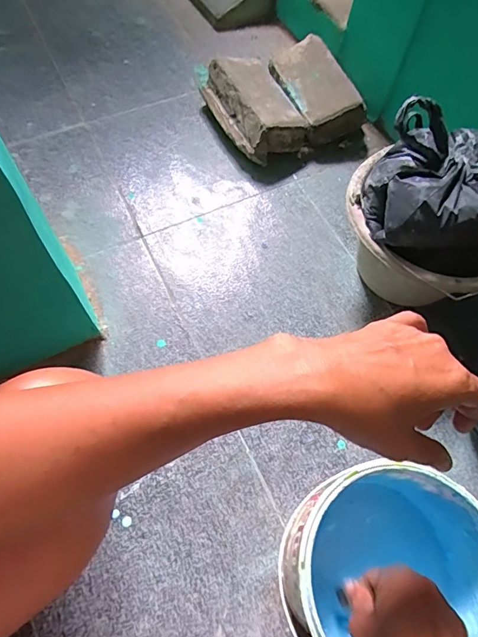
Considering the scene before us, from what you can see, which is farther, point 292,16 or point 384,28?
point 292,16

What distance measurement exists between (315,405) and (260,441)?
0.394m

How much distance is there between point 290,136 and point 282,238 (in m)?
0.200

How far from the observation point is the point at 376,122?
2.777ft

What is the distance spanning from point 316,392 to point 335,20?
91.5cm

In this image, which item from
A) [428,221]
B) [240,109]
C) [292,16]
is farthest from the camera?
[292,16]

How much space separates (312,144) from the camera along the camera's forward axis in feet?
2.659

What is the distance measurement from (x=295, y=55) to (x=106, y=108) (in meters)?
0.388

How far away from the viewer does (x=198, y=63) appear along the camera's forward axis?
92.6cm

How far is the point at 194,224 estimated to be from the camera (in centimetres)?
74.1

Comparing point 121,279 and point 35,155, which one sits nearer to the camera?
point 121,279

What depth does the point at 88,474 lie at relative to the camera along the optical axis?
216 mm

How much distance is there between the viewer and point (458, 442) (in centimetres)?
59.2

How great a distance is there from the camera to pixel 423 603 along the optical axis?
31.8cm

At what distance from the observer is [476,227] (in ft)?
1.654

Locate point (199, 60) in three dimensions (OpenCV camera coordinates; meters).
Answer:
(-0.087, -0.565, 0.937)

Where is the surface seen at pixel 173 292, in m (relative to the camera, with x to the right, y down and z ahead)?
(-0.105, -0.041, 0.685)

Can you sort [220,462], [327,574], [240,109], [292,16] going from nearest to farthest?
[327,574] → [220,462] → [240,109] → [292,16]

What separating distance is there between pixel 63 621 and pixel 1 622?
262mm

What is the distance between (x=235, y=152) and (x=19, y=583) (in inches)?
28.92

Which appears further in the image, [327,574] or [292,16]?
[292,16]

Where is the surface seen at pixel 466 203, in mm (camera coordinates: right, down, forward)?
(265, -135, 498)

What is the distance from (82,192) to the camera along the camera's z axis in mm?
770
